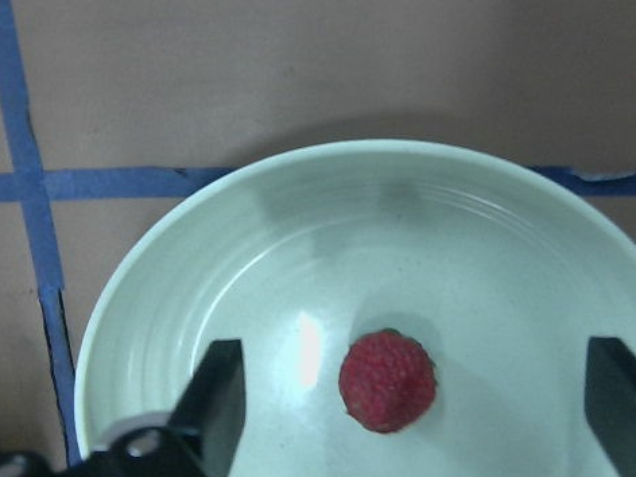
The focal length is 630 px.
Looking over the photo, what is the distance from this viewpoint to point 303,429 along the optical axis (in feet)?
0.74

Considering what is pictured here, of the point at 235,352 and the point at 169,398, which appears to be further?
the point at 169,398

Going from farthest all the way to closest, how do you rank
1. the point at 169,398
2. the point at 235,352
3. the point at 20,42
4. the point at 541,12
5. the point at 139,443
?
1. the point at 169,398
2. the point at 20,42
3. the point at 541,12
4. the point at 235,352
5. the point at 139,443

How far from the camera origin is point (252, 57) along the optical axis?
0.620 ft

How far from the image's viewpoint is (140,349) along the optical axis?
0.21 meters

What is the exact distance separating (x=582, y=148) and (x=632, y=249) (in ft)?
0.12

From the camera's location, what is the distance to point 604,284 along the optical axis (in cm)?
18.5

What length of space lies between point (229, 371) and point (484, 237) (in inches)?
3.69

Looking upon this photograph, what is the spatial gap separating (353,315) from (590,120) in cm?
9.7

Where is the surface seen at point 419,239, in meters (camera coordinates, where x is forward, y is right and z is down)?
(0.195, 0.032, 0.000)

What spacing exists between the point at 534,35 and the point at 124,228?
0.14 meters

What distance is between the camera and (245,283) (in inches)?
8.18

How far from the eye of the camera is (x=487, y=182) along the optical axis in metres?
0.17

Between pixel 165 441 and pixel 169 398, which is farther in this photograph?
pixel 169 398

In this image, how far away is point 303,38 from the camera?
0.18 m

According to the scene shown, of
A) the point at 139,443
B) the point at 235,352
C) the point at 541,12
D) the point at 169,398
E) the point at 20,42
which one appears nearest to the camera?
the point at 139,443

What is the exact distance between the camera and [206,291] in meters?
0.21

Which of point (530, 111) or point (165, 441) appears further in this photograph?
point (530, 111)

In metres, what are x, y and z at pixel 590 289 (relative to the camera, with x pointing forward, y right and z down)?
(0.188, 0.084, 0.016)

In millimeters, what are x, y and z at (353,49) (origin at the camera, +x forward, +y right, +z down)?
(184, 11, -56)

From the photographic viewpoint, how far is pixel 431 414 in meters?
0.22

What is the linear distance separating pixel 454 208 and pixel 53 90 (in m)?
0.13

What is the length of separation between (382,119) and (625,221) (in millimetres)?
84
